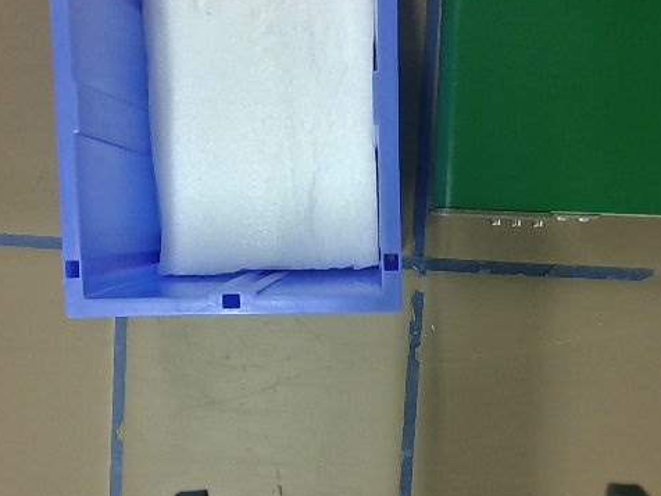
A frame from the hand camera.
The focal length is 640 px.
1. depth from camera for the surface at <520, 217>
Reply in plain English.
I'd say 17.1in.
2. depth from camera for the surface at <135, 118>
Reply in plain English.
I'd say 18.6in.
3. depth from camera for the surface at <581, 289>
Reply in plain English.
I'd say 19.8in.
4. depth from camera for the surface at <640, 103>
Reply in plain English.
I'd say 16.7in.
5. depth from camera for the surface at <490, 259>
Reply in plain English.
I'd say 20.0in.
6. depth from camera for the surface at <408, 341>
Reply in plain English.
I'd say 20.3in.
